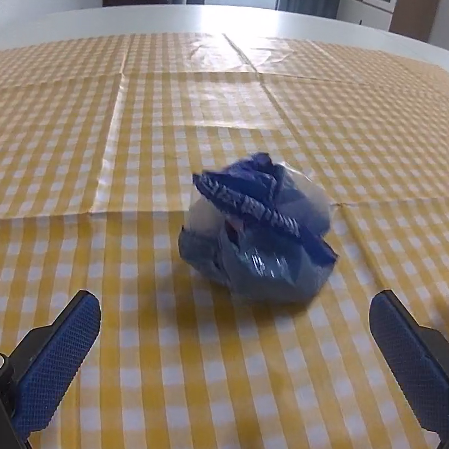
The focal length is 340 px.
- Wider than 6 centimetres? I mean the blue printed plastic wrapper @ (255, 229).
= yes
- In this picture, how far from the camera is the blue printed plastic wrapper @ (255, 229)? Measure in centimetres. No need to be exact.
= 16
